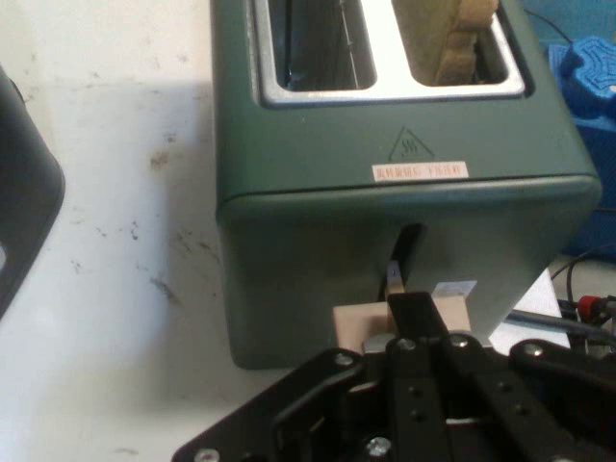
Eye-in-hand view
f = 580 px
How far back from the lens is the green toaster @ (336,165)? Roughly 18.4 cm from the viewpoint.
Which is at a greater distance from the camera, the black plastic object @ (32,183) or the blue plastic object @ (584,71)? I think the blue plastic object.
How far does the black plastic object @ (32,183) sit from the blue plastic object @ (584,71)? That's roughly 69.4 cm.
